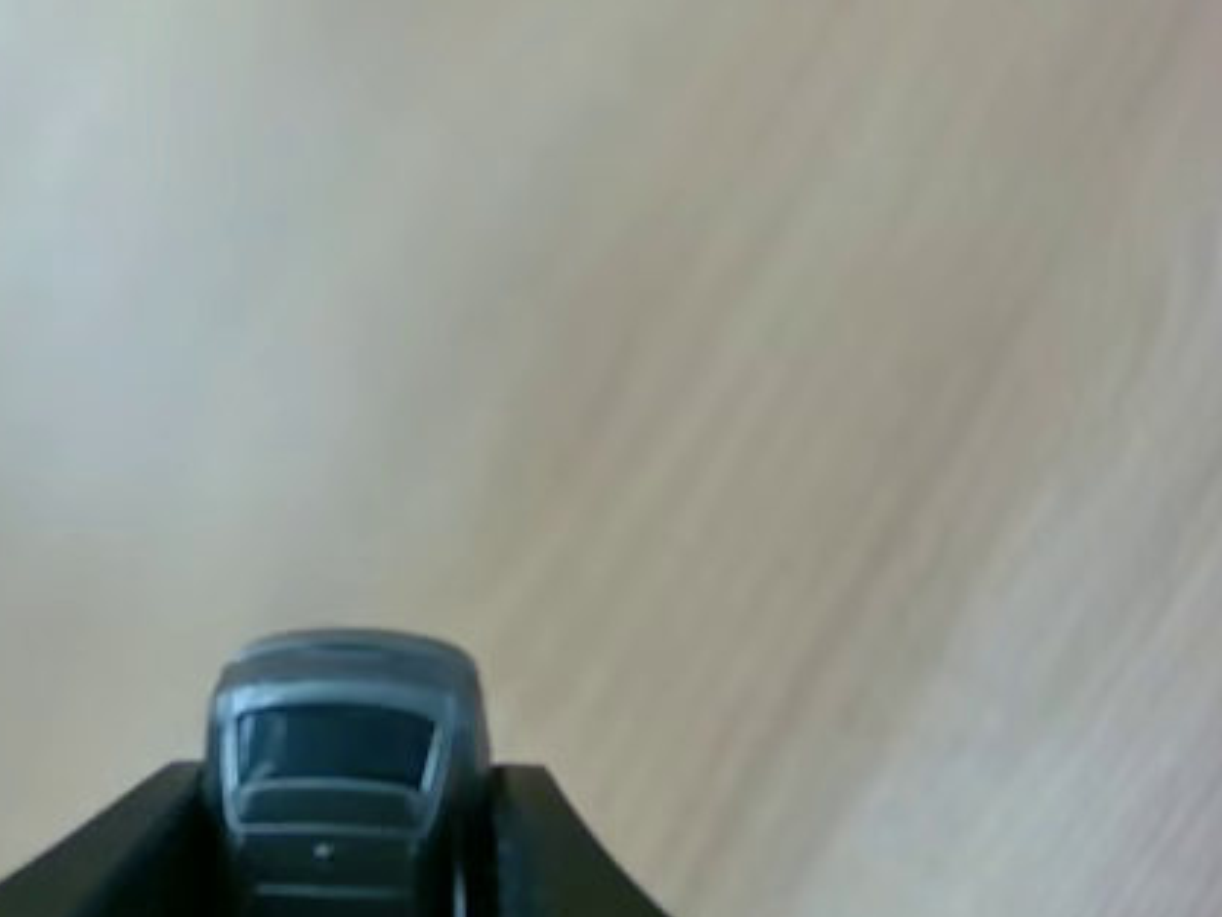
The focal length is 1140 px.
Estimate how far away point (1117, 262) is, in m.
0.221
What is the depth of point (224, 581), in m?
0.234
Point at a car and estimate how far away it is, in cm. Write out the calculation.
Location: (347, 733)
Opposite edges: (230, 908), (470, 908)
Size in pixels = 470 − 230 = 240 px
Actual size ≈ 2.2 cm
Depth = focal length × actual size ÷ size in pixels = 1140 × 2.2 ÷ 240 = 10.4 cm
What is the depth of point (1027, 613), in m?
0.218
